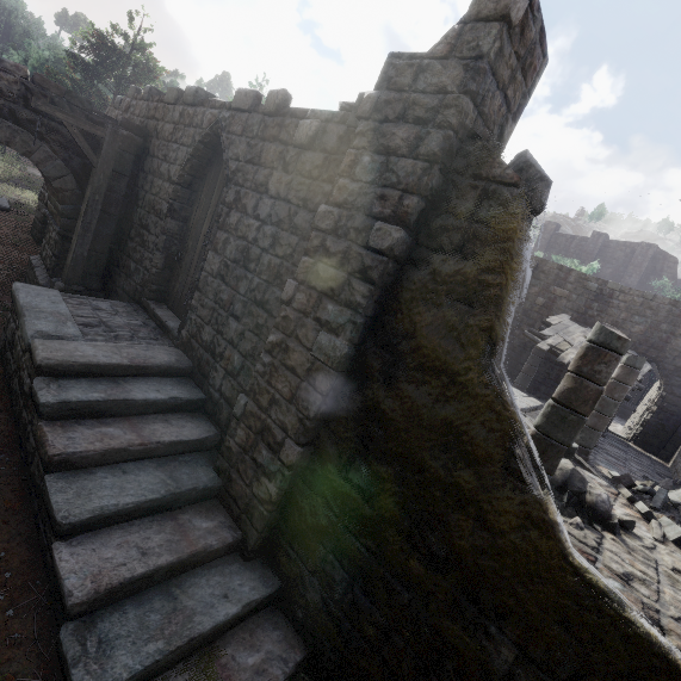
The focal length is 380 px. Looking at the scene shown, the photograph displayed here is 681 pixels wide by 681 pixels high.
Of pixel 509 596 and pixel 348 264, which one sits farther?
pixel 348 264

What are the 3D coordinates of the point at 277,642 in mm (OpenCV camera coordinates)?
(-762, 3579, 4679)

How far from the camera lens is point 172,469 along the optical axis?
17.5 ft

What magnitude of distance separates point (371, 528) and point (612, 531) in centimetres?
599

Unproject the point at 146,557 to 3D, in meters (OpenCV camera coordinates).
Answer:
(-2.17, 2.40, 4.27)

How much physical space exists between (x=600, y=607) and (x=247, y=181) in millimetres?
6851

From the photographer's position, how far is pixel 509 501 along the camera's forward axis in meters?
3.52

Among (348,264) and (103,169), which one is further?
(103,169)

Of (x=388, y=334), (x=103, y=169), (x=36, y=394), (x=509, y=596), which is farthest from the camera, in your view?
(x=103, y=169)

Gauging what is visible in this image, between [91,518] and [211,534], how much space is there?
1.45 meters

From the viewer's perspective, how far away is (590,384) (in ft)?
18.6

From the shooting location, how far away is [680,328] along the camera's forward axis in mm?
18024

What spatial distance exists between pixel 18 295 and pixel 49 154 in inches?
141

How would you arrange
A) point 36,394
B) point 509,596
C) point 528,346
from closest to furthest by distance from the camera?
point 509,596
point 36,394
point 528,346

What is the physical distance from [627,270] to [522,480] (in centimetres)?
4306

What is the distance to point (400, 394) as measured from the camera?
4271 mm

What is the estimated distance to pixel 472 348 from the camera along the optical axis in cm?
384

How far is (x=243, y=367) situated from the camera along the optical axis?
603 centimetres

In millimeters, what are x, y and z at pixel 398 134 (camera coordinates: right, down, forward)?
(660, -2356, 4274)

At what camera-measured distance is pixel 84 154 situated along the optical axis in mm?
7689

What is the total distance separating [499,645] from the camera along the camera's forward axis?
3520mm

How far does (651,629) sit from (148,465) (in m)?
5.40
